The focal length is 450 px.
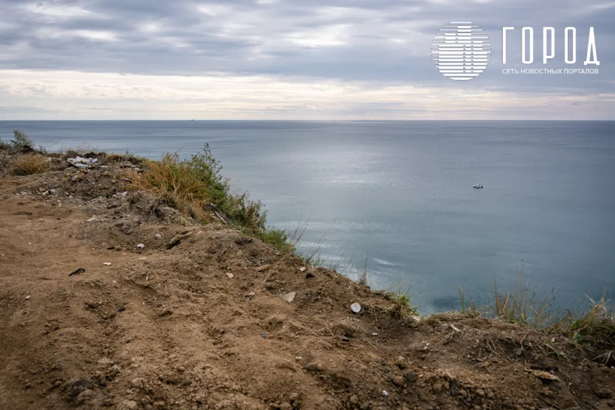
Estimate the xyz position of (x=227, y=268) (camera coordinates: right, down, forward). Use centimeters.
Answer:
(-87, 69, 489)

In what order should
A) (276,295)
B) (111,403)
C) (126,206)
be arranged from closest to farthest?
(111,403) < (276,295) < (126,206)

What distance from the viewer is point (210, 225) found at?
247 inches

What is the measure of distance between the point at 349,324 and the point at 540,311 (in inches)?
73.6

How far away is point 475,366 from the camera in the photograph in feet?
11.2

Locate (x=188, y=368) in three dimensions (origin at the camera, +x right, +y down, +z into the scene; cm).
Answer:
(-83, 114, 312)

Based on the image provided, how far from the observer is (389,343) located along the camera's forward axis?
149 inches

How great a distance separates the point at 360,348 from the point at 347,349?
0.11m

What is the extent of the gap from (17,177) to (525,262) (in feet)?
51.6

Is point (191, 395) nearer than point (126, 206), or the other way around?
point (191, 395)

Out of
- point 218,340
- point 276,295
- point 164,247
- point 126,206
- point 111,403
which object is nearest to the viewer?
point 111,403

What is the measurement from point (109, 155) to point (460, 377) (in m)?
9.98

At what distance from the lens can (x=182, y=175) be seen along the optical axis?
9.34m

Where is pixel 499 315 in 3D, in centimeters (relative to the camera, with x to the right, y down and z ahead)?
(184, 105, 429)

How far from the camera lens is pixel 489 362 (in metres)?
3.43

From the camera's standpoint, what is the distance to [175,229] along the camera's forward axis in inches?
230

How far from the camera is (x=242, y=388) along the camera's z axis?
9.82 feet

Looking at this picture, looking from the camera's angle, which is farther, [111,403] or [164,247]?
[164,247]

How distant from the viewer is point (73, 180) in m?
8.30

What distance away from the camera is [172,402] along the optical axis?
2.82m

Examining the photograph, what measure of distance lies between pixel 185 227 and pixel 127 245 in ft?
2.45

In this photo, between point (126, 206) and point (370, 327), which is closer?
point (370, 327)

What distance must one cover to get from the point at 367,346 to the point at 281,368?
82 cm
